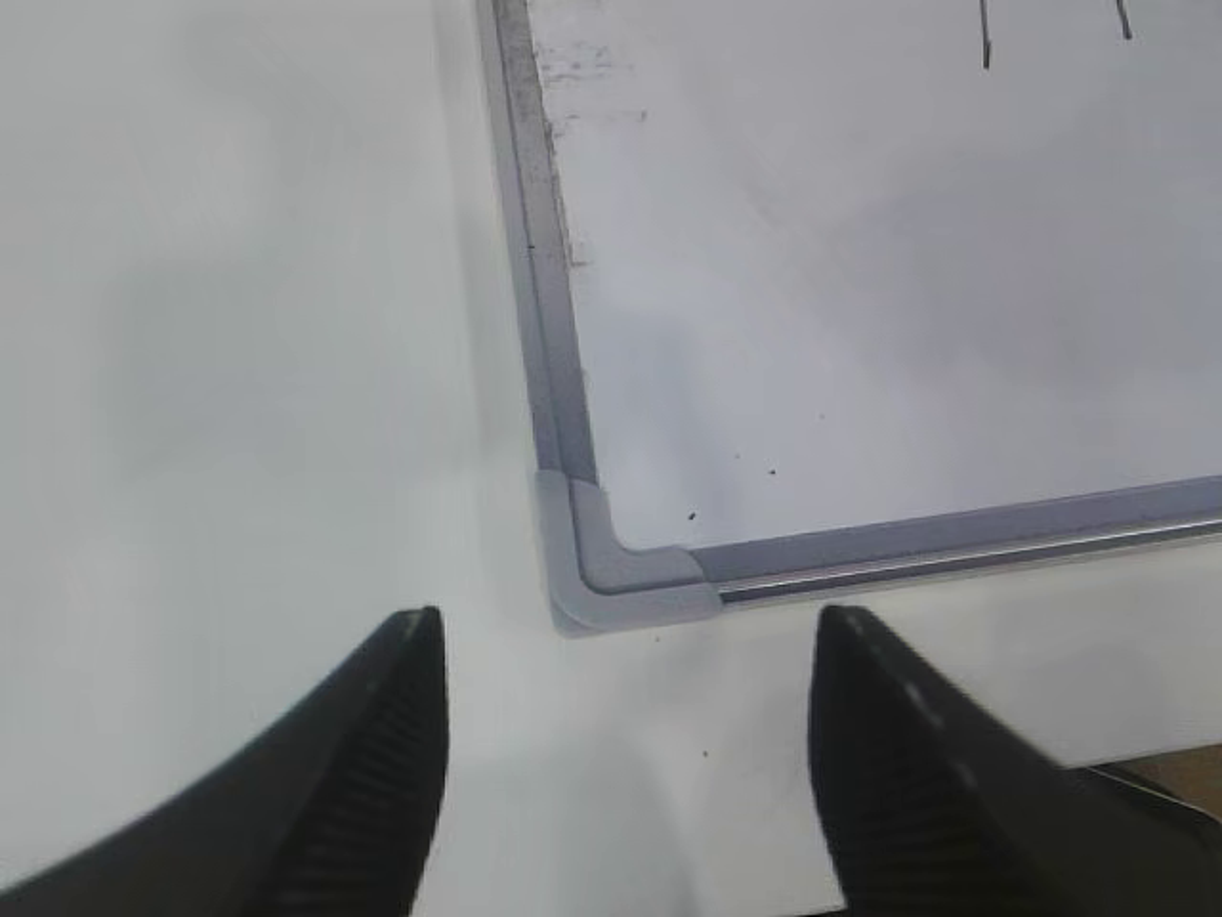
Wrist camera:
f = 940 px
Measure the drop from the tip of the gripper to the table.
150 mm.

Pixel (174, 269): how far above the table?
0 mm.

